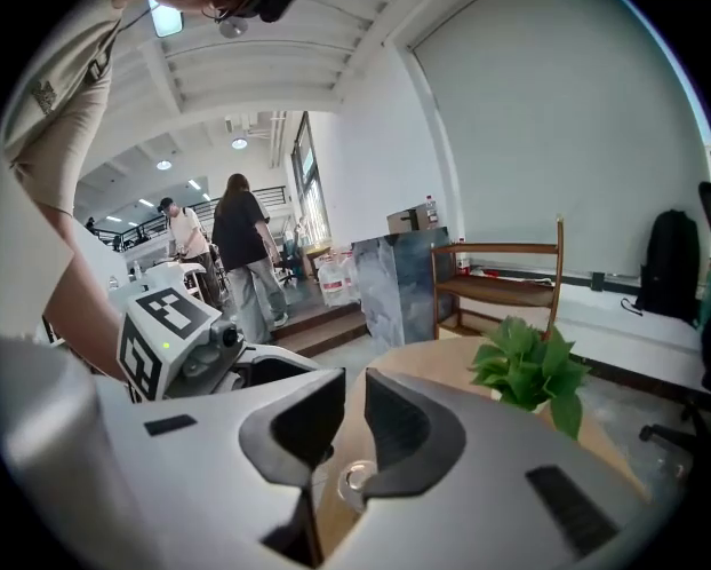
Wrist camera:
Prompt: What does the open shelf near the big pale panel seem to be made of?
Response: Brown wood, it seems.

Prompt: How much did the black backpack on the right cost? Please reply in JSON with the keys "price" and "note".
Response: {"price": null, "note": "The photo can't show what the backpack cost."}

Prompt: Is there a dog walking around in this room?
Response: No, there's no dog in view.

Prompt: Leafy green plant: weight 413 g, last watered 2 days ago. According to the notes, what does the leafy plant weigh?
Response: The notes give the plant's weight as 413 g.

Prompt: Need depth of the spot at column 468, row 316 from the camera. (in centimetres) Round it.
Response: 119 centimetres

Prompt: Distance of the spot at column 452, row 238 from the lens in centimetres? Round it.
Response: 113 centimetres

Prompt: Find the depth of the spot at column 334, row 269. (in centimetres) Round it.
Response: 184 centimetres

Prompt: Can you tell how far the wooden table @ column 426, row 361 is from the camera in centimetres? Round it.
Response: 46 centimetres

